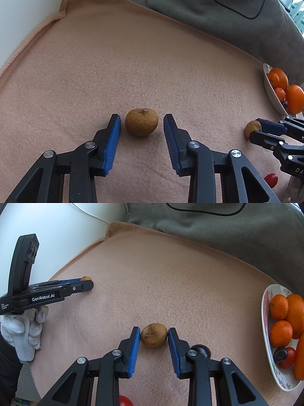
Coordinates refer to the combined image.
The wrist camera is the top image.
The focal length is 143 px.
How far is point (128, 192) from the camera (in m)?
0.09
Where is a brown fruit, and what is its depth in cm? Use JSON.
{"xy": [141, 122], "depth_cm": 11.0}
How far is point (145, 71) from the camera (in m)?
0.17
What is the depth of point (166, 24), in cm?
25.7
